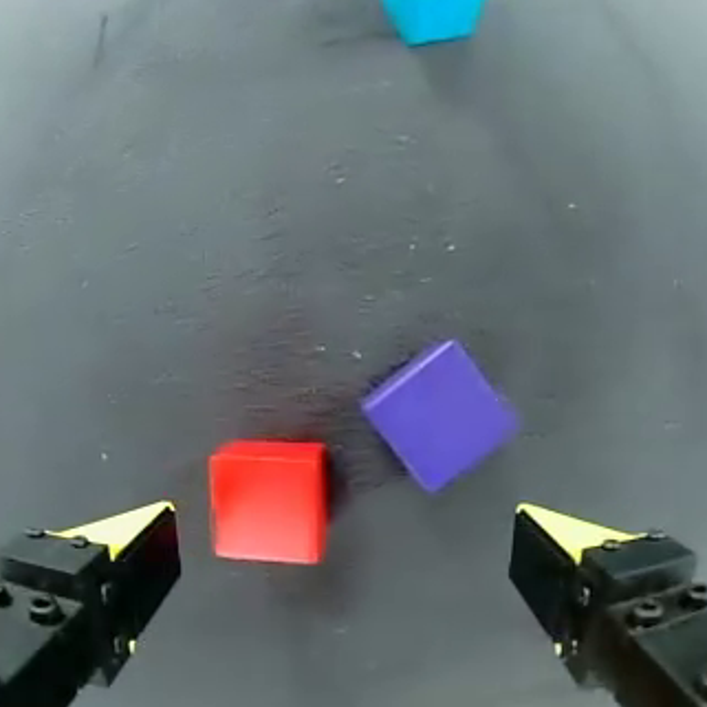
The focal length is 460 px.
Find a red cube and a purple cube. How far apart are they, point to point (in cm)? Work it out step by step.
Red cube: pixel (267, 498), depth ~ 12.1 cm
Purple cube: pixel (441, 415), depth ~ 11.9 cm
Gap in the image plane ~ 5.2 cm
Depth gap = 12.1 - 11.9 = 0.2 cm
Straight-line distance = sqrt(gap in the image plane**2 + depth gap**2) = sqrt(5.2**2 + 0.2**2) = 5.2 cm
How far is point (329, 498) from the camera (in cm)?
14.8
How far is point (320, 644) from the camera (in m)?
0.144
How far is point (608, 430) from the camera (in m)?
0.145
